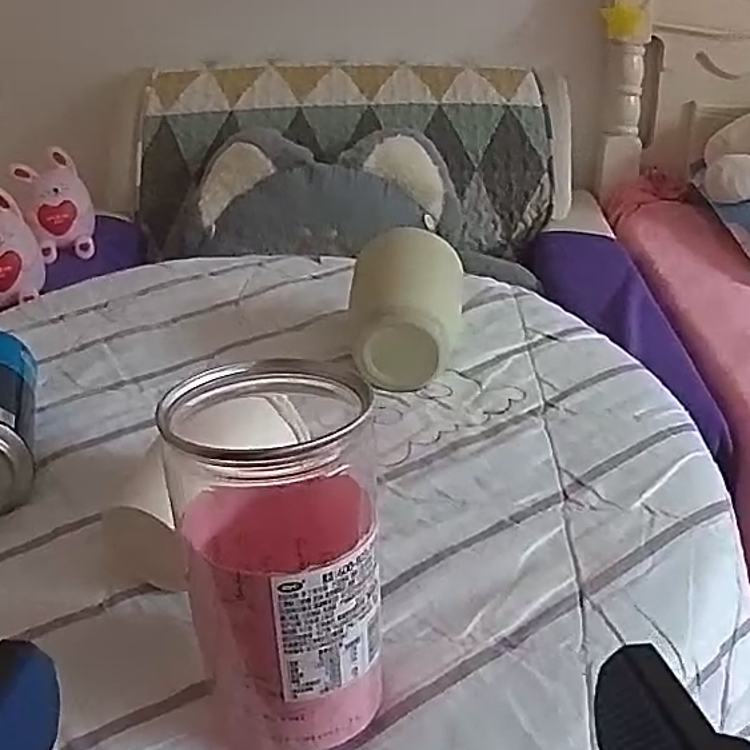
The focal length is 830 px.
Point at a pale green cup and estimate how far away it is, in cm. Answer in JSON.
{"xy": [406, 308], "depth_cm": 48.8}
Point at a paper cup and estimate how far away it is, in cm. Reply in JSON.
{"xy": [139, 549], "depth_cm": 35.7}
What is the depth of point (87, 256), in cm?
112.4
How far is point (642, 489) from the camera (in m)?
0.417
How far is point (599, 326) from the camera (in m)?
0.895
